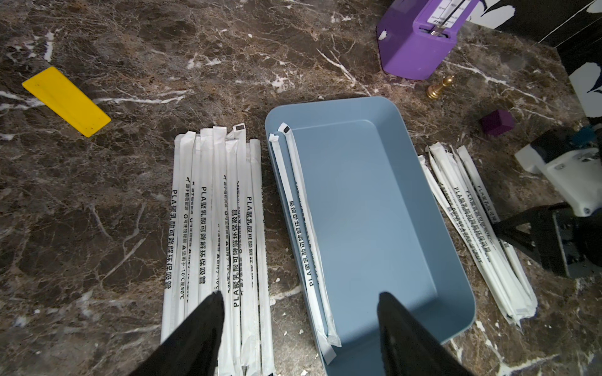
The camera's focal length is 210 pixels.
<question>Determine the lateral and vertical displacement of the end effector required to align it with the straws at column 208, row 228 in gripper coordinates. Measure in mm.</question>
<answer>left: 91 mm, down: 52 mm</answer>
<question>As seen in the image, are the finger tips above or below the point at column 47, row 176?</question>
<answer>below</answer>
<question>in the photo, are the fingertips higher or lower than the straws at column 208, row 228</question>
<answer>lower</answer>
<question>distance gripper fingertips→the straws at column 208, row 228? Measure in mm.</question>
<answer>around 155 mm</answer>
